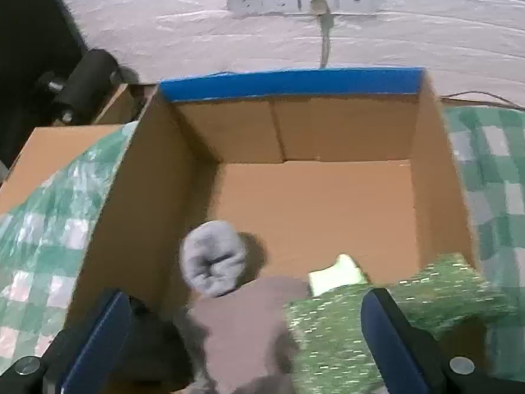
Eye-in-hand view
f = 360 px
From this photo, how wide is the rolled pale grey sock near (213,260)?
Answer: 5.0 cm
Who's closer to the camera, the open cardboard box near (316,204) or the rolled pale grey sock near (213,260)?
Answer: the rolled pale grey sock
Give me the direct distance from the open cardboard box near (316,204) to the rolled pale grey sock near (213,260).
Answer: 11.2 cm
